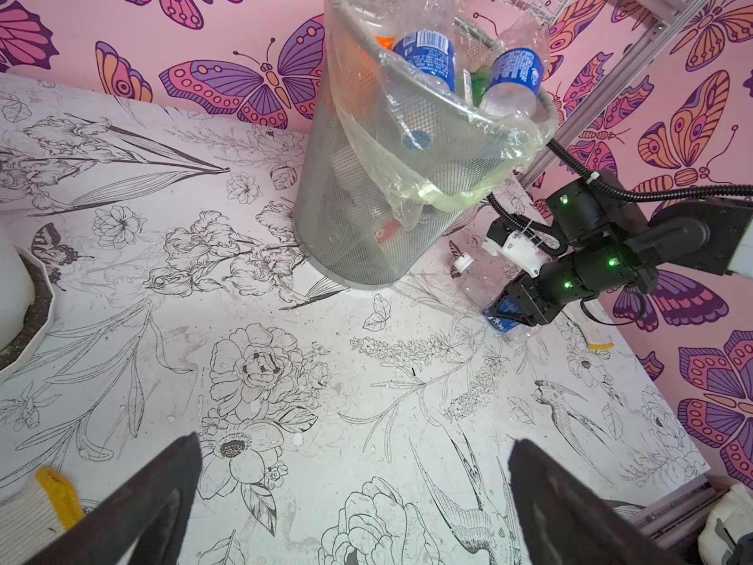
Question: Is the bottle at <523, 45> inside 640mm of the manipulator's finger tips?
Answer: yep

